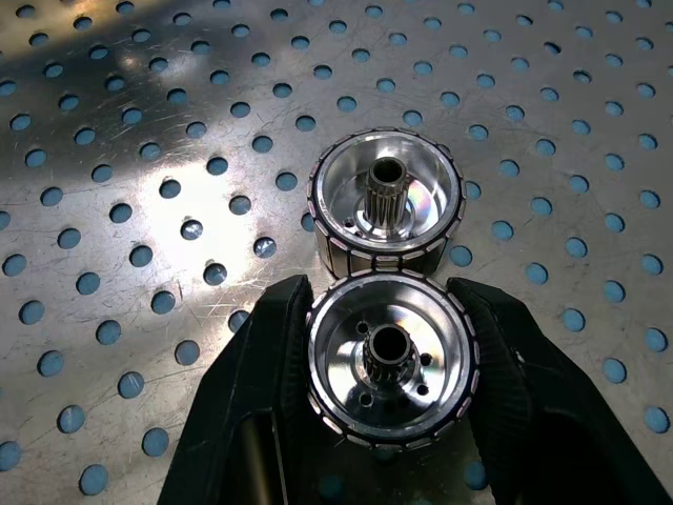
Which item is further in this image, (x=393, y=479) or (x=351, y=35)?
(x=351, y=35)

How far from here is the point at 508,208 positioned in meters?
0.122

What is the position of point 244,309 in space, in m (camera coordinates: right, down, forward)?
(-0.023, 0.015, 0.110)

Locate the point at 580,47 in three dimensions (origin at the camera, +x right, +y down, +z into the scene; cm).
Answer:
(8.8, -7.3, 14.5)

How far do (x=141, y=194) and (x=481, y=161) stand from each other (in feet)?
0.338

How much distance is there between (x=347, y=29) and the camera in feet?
0.479

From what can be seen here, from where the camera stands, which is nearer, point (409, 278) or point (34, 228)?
point (409, 278)

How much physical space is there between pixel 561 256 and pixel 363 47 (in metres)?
0.094

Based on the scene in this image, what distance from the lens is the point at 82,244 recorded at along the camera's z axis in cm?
11.6

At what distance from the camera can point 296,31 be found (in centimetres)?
14.6

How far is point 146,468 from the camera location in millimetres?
95

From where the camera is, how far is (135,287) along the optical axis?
111 mm

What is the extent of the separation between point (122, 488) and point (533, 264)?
0.118 m

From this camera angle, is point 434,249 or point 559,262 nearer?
point 434,249

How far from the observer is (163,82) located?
0.138m

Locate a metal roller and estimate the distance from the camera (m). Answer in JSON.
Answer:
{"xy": [391, 352], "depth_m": 0.086}

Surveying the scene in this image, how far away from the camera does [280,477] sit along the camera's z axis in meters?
0.065

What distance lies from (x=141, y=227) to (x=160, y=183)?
0.59 inches
